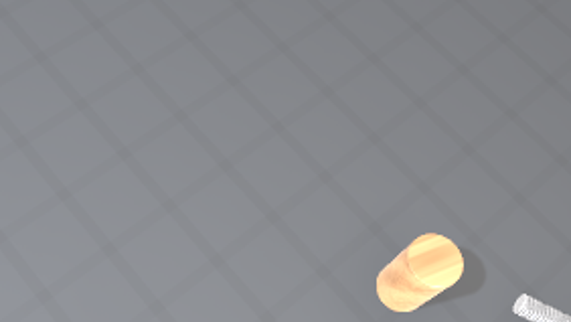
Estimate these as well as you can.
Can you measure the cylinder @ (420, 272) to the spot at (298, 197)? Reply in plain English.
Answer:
Straight-line distance, the cylinder @ (420, 272) to the spot at (298, 197): 9cm.
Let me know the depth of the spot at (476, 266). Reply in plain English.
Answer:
The spot at (476, 266) sits 36cm from the camera.
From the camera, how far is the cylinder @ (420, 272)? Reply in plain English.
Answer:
The picture puts the cylinder @ (420, 272) at a depth of 29cm.
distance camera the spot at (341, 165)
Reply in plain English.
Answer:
Looking through the camera, the spot at (341, 165) is about 37cm away.
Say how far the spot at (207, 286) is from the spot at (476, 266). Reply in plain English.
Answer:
A straight line from the spot at (207, 286) to the spot at (476, 266) would be 15cm long.
